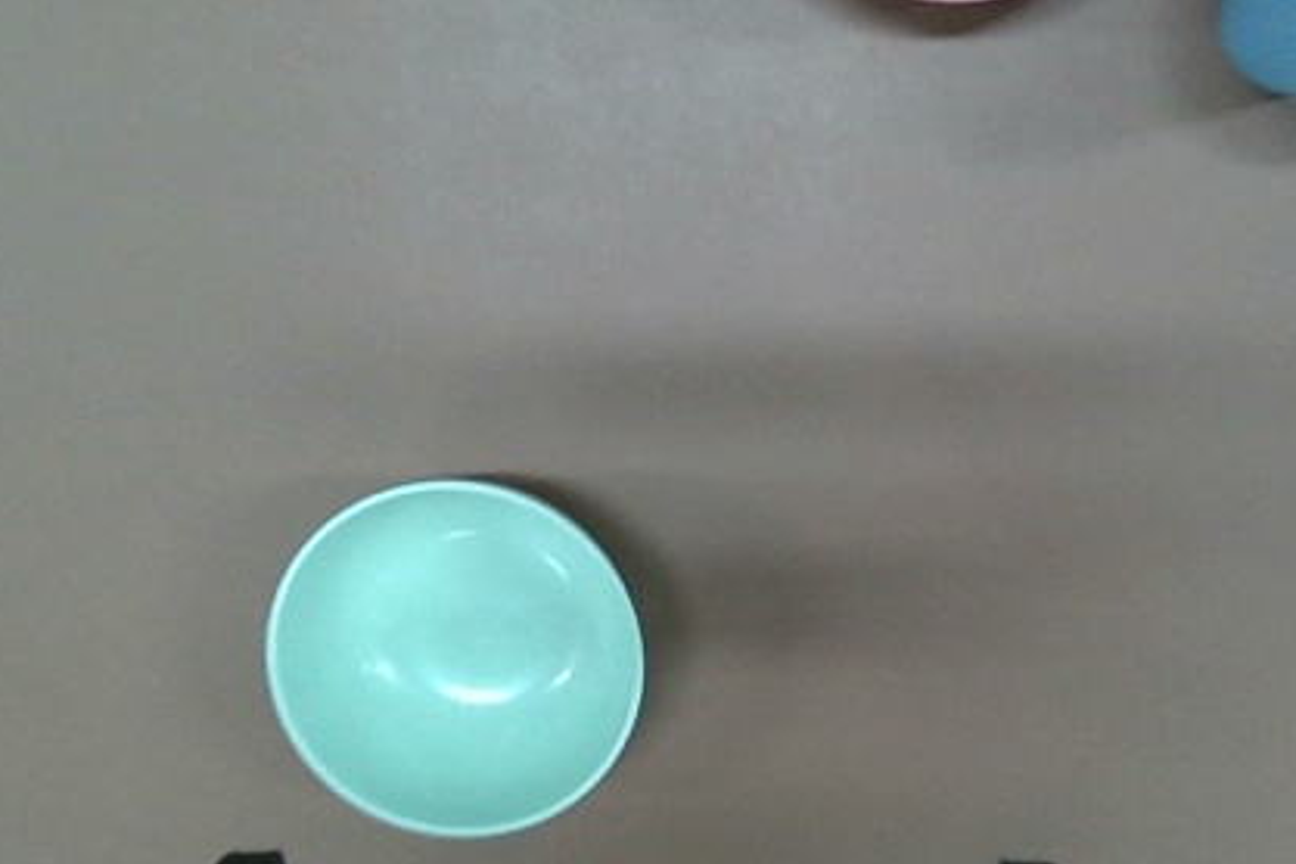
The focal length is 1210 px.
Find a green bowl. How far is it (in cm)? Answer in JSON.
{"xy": [455, 660], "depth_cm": 47.8}
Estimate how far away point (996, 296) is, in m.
0.45
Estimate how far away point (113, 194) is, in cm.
44.9
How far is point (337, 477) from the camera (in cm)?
47.3
